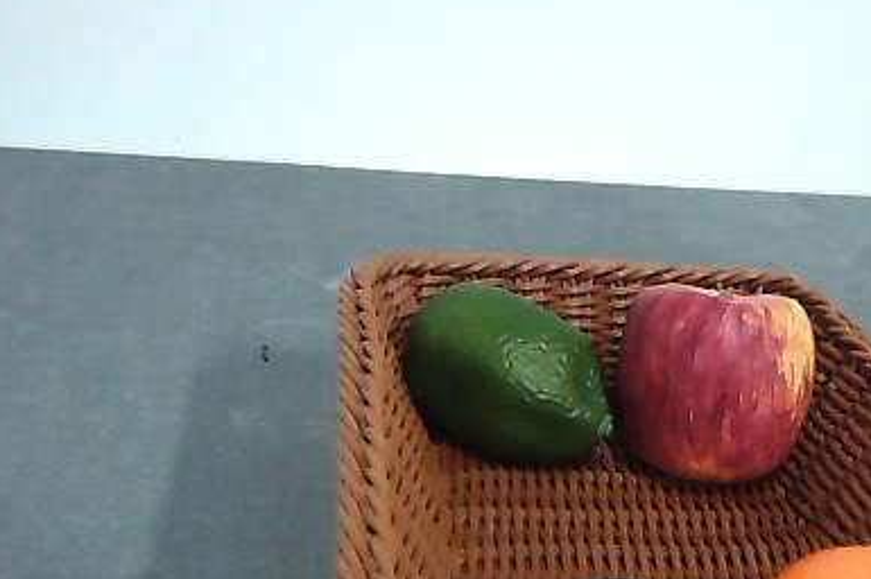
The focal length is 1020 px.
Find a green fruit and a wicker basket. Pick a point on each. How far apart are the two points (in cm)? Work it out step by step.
Green fruit: pixel (505, 376), depth ≈ 34.9 cm
Wicker basket: pixel (455, 539), depth ≈ 33.5 cm
Gap across the image ≈ 5.6 cm
Depth gap = 34.9 − 33.5 = 1.4 cm
Total distance = √(gap across the image² + depth gap²) = √(5.6² + 1.4²) = 5.8 cm
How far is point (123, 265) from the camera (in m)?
0.52
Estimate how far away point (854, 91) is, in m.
0.73
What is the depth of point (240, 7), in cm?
63.0
